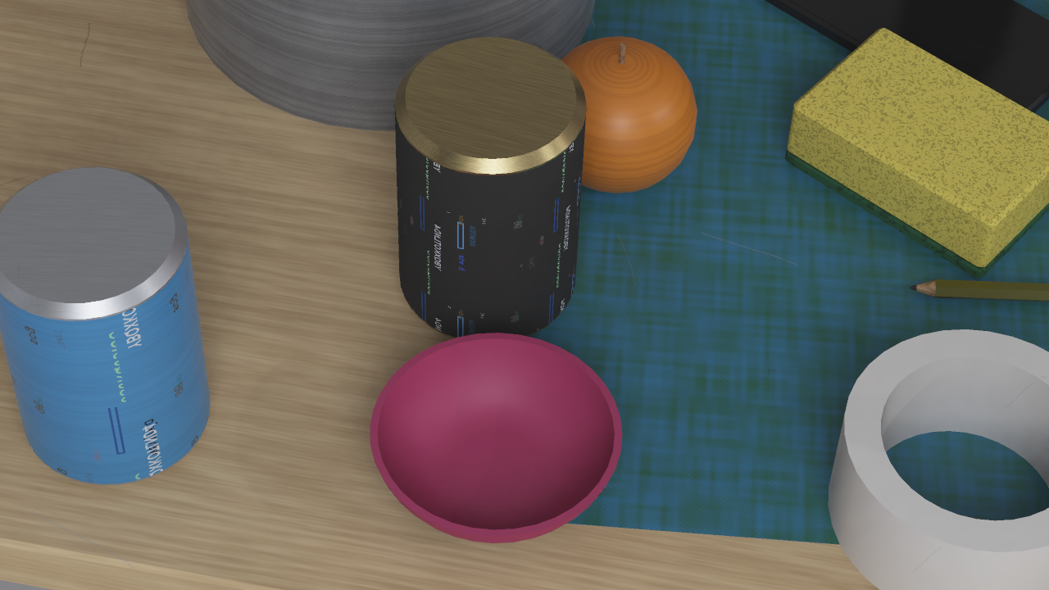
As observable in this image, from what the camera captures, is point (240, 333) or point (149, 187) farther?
point (240, 333)

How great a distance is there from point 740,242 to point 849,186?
0.055 metres

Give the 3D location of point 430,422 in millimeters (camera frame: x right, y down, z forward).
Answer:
(-37, 50, 899)

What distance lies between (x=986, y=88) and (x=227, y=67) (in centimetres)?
33.8

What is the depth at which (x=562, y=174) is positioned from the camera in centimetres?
87.2

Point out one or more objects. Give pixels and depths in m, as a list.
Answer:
- bowl (496, 437): 0.901 m
- sponge (925, 151): 0.962 m

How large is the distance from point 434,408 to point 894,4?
319 millimetres

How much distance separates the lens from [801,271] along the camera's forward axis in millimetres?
965

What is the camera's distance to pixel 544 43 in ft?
3.324

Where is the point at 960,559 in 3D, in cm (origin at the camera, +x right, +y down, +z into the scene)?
(15.8, 9.6, 82.6)

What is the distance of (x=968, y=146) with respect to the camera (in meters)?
0.965

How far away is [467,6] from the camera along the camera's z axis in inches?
37.89

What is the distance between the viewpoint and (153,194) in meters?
0.837

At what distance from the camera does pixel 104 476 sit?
0.877m

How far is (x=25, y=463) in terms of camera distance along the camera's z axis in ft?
2.928

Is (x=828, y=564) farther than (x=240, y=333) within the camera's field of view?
No

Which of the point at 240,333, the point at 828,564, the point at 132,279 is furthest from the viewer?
the point at 240,333

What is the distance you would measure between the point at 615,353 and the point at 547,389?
0.144ft
